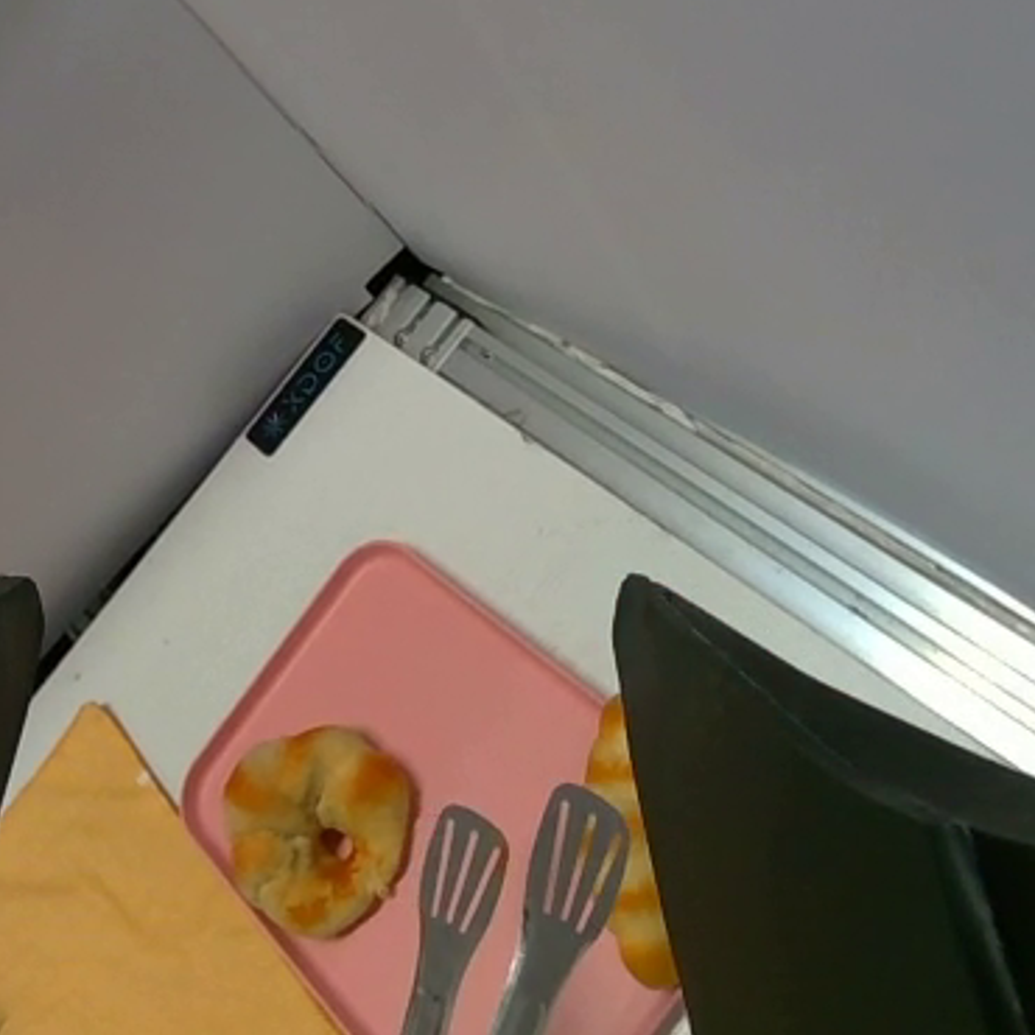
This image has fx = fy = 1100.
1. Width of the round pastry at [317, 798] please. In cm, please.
10.0 cm.
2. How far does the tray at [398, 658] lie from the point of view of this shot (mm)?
653 mm.
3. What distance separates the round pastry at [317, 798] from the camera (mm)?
608 mm.
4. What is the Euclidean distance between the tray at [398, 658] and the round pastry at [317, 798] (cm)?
9.6 cm.
